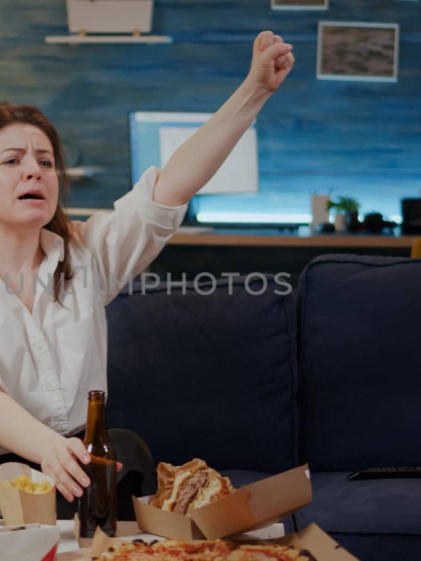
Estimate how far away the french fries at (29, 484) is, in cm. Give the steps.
Endpoints: (9, 482), (53, 488)
Real span ≈ 5.7 cm
Span in the image = sqrt((53 - 9)^2 + (488 - 482)^2) = 44 px
Focal length ≈ 940 px
Distance from the camera = focal length * real span / span in the image = 940 * 5.7 / 44 = 121.8 cm
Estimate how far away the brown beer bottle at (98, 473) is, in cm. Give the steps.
Endpoints: (96, 390), (93, 537)
Real span ≈ 19.4 cm
Span in the image = sqrt((96 - 93)^2 + (537 - 390)^2) = 147 px
Distance from the camera = focal length * real span / span in the image = 940 * 19.4 / 147 = 124.1 cm
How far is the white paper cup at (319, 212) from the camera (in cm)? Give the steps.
Endpoints: (317, 194), (317, 226)
Real span ≈ 16.0 cm
Span in the image = 226 - 194 = 32 px
Distance from the camera = focal length * real span / span in the image = 940 * 16.0 / 32 = 470.0 cm
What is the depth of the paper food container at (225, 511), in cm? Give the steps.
Endpoints: (138, 526), (312, 492)
Real span ≈ 22.1 cm
Span in the image = sqrt((312 - 138)^2 + (526 - 492)^2) = 177 px
Distance from the camera = focal length * real span / span in the image = 940 * 22.1 / 177 = 117.4 cm
